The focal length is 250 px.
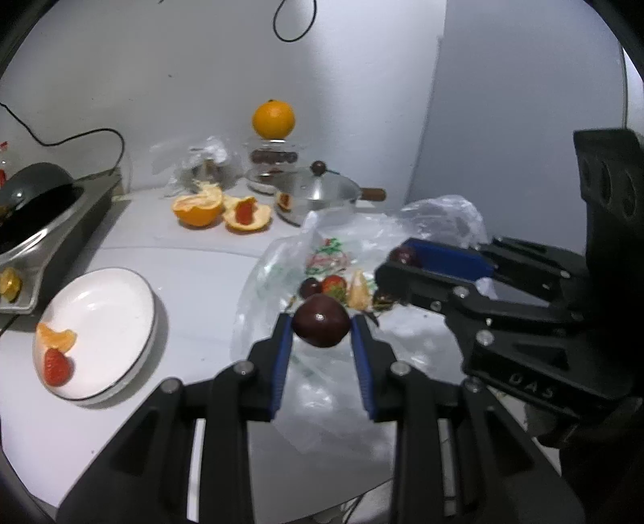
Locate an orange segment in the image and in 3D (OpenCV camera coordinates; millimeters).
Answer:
[358,293], at (45, 39, 284)

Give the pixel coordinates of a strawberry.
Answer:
[57,366]

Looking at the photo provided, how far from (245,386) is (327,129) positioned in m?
0.72

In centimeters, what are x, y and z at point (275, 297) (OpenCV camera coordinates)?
(-4.3, 3.6, 23.6)

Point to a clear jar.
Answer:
[272, 159]

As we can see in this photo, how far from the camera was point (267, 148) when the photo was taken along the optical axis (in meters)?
0.49

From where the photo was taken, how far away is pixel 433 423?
0.168 ft

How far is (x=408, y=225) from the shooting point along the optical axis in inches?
13.19

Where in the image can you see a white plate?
[101, 323]

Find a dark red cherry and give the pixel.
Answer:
(321, 325)

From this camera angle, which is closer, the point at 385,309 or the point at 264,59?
the point at 385,309

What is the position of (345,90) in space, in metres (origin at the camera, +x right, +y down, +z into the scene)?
(0.072, -0.491, 0.589)

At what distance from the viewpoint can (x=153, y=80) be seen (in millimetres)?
370

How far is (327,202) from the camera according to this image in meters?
0.40

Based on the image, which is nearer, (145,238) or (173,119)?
(145,238)

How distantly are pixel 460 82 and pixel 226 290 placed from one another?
0.64m

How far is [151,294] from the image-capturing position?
21.7 cm

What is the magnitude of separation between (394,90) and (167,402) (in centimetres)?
87.7

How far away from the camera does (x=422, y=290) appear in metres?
0.11

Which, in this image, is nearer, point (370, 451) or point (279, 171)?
point (370, 451)

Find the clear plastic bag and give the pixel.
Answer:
(322,387)

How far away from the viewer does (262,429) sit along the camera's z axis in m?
0.17

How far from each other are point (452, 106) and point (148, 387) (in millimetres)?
734
